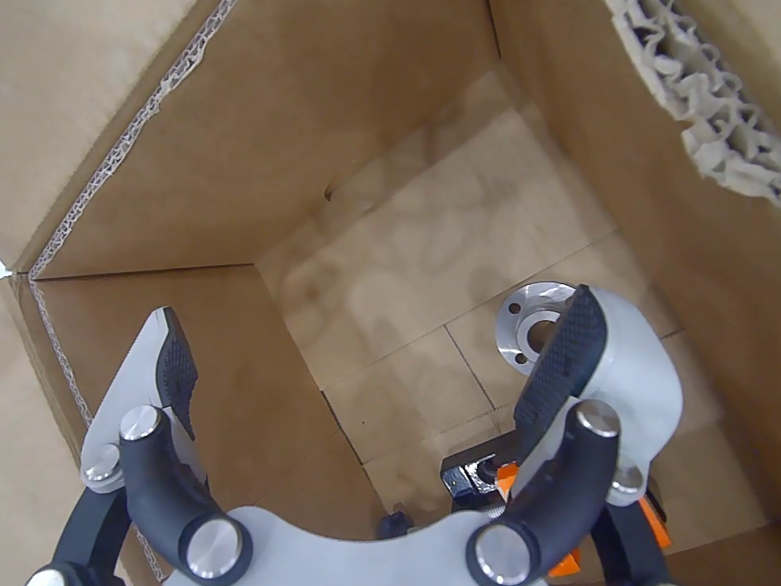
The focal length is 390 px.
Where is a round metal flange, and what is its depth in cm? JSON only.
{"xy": [534, 307], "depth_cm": 21.6}
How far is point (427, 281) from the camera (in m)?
0.255
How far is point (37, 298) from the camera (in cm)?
17.6
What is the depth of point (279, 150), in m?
0.189
